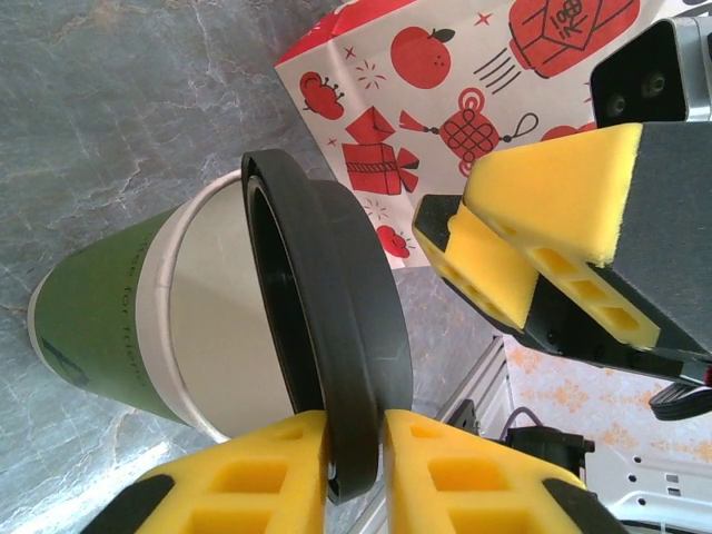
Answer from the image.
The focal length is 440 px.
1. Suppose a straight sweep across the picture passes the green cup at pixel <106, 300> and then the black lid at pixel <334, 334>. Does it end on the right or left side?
Right
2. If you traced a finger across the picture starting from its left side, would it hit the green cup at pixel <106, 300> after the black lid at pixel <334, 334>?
No
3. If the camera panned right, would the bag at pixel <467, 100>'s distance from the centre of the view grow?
No
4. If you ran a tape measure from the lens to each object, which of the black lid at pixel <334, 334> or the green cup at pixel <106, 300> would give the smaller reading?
The black lid
